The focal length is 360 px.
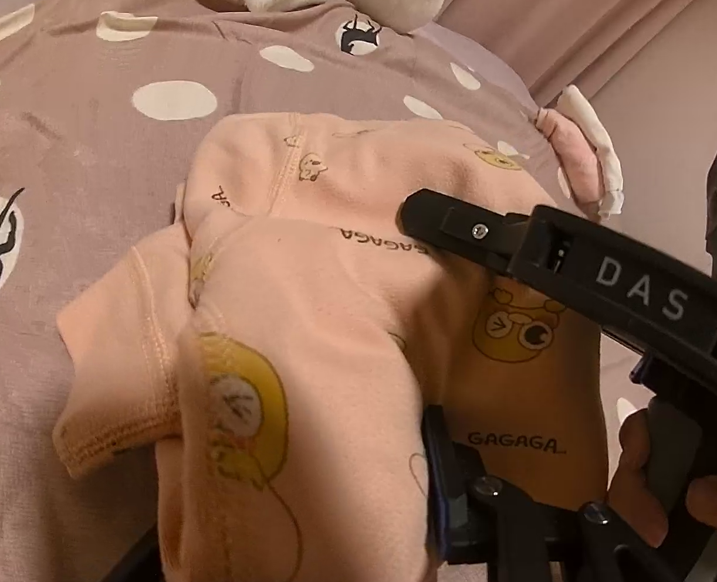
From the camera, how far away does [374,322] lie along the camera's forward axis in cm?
10.1

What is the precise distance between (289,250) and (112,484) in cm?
9.2

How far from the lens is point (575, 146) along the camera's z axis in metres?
0.581

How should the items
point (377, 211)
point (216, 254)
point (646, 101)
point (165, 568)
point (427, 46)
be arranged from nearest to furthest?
point (165, 568), point (216, 254), point (377, 211), point (427, 46), point (646, 101)

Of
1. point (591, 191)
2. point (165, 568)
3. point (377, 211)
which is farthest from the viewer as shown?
point (591, 191)

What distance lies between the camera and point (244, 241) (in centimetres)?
10.2

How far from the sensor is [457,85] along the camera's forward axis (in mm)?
503

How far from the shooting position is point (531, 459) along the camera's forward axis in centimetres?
10.2

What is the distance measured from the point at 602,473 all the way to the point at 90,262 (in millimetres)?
207

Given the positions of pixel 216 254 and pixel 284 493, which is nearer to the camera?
pixel 284 493

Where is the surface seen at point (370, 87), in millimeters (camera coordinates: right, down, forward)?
(9, -255, 398)

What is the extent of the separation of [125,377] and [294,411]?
0.152 ft

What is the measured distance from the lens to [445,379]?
114 mm

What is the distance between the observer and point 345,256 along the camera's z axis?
0.366 feet

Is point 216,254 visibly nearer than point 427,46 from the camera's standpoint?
Yes

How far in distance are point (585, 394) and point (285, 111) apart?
0.913 ft

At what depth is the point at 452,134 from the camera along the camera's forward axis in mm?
149

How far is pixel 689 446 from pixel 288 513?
0.114m

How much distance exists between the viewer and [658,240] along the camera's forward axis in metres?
0.925

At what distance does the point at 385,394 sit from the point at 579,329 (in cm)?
7.0

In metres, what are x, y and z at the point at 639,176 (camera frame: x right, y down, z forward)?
(1.045, -0.473, 1.008)

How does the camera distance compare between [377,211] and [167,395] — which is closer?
[167,395]

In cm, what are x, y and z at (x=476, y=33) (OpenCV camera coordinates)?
(41.1, -100.9, 106.5)
